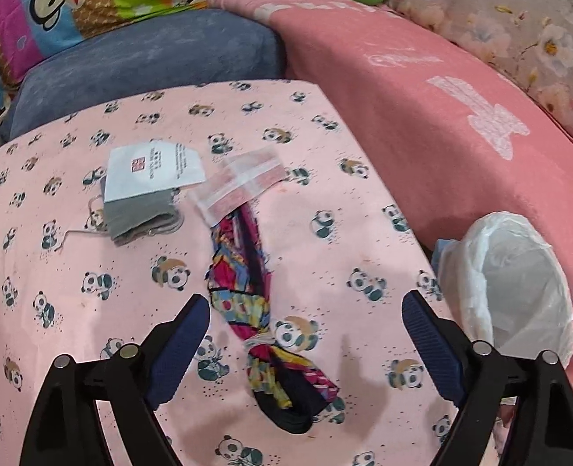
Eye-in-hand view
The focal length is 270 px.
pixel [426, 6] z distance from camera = 67.0 centimetres
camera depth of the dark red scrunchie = Dark red scrunchie not found
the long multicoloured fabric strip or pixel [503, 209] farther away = Pixel [503, 209]
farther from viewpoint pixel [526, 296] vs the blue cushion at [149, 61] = The blue cushion at [149, 61]
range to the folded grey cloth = 21.8 centimetres
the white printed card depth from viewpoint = 24.8 centimetres
